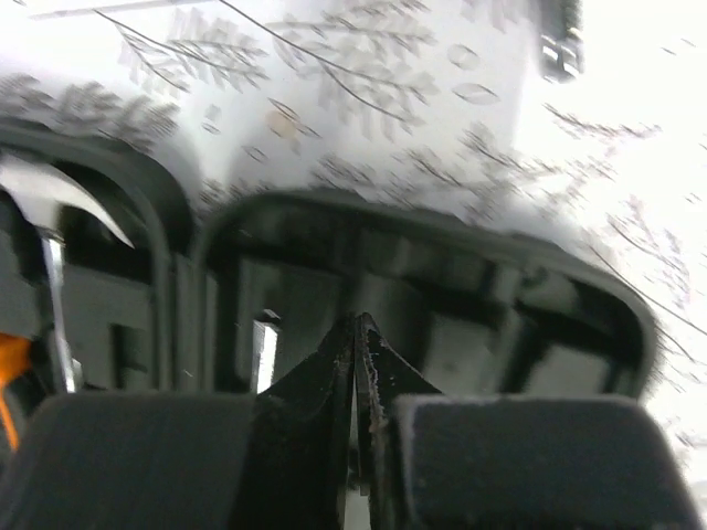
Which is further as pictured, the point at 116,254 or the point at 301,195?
the point at 116,254

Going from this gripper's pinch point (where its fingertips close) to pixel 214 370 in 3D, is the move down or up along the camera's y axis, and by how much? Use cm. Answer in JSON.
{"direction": "down", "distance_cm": 1.8}

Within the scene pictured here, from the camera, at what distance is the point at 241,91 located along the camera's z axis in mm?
144

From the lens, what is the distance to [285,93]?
0.142m

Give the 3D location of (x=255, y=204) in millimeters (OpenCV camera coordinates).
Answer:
(-32, -20, 134)

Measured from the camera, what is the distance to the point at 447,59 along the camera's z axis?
13.0 centimetres

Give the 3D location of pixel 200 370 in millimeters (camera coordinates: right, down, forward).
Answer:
(-58, 37, 158)

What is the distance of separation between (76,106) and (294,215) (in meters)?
0.094

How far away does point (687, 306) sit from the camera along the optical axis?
14.7 centimetres

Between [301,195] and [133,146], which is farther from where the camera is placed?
[133,146]

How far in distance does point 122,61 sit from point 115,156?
4.1 centimetres

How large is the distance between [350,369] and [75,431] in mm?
67

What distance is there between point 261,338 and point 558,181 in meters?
0.111

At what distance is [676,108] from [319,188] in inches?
4.39

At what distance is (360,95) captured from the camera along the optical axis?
13.8 centimetres

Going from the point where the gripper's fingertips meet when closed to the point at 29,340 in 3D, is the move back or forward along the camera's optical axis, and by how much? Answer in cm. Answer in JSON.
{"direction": "forward", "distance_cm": 3.5}

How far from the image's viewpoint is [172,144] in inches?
6.09

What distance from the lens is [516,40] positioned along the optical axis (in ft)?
0.410

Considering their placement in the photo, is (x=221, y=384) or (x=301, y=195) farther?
(x=221, y=384)

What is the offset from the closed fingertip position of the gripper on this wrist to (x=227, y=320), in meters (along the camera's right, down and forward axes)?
(-0.045, -0.001, 0.003)

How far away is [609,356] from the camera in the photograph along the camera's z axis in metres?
0.136

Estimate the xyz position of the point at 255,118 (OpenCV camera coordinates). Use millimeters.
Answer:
(-35, -51, 146)

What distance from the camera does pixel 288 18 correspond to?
0.436 feet

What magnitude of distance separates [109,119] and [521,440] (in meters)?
0.174

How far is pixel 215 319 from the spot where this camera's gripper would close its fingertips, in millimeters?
49
